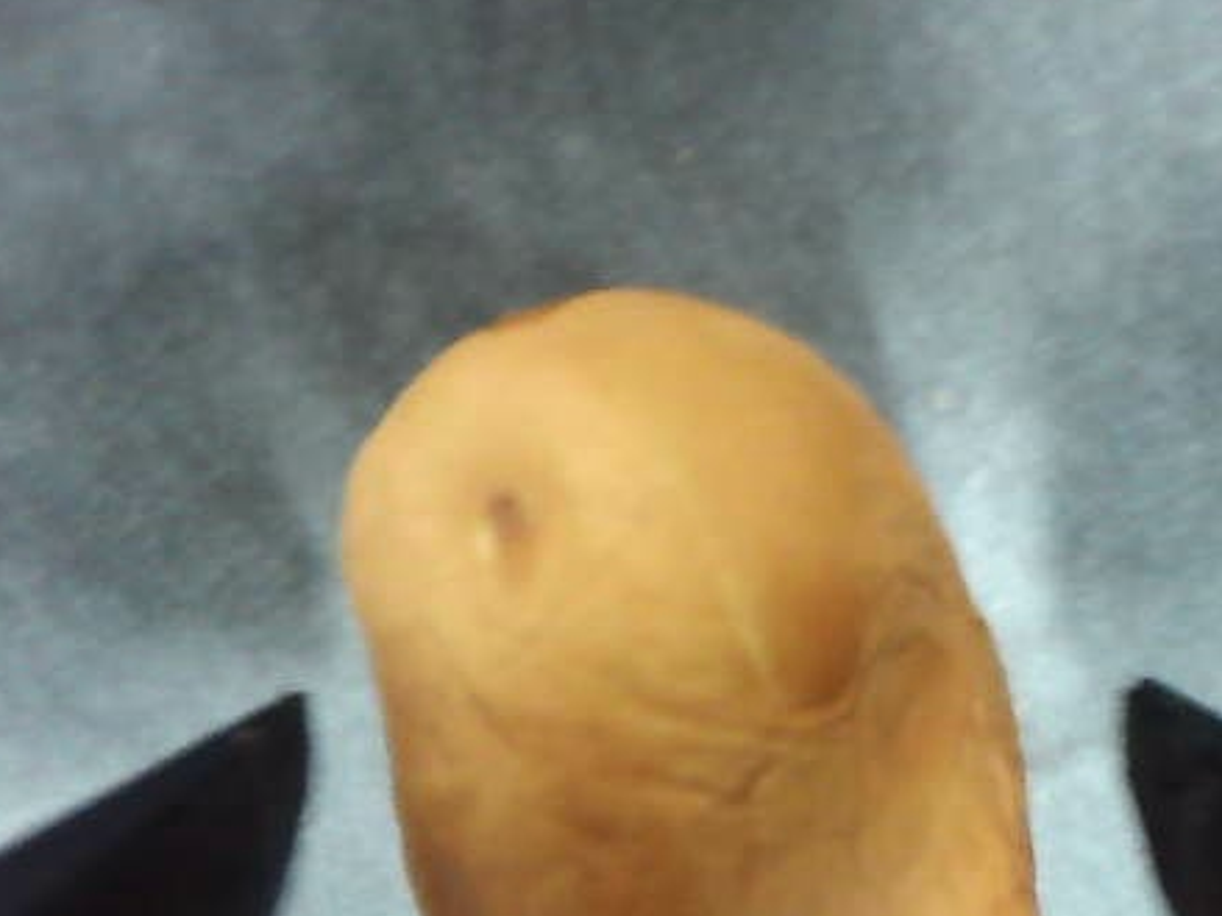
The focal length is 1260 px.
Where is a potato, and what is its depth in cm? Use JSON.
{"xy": [702, 722], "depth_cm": 9.8}
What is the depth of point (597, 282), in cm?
14.5
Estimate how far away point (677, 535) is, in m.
0.102
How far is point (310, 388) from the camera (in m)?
0.144
